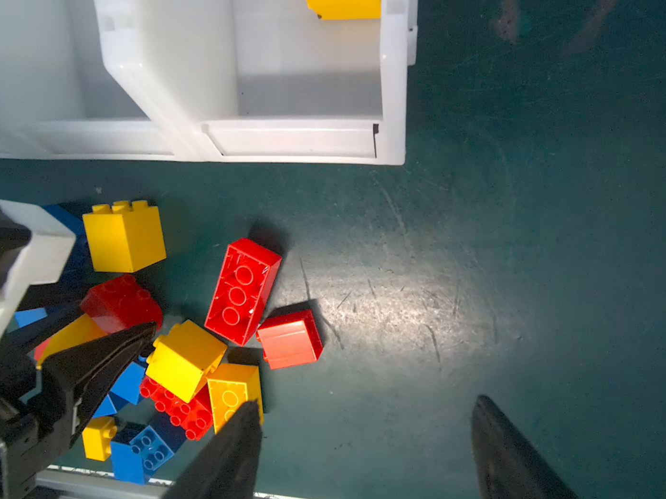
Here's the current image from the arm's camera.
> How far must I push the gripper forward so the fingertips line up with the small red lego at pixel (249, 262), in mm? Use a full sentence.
Measured along the approach axis, the fingertips are short of the small red lego at pixel (249, 262) by 127 mm.
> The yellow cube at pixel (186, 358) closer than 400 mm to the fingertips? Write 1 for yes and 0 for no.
1
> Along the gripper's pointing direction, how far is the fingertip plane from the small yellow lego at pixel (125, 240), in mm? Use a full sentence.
Depth-wise, along the approach, the small yellow lego at pixel (125, 240) lies in front of the fingers by 134 mm.
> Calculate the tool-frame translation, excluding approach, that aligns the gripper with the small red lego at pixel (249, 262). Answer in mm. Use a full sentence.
To center the small red lego at pixel (249, 262) on the tool axis, the gripper moves 71 mm to the left and 25 mm down.
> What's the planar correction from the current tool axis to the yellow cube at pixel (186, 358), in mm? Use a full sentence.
Aligning the claw with the yellow cube at pixel (186, 358) in the end effector's frame takes 122 mm to the left and 90 mm down.
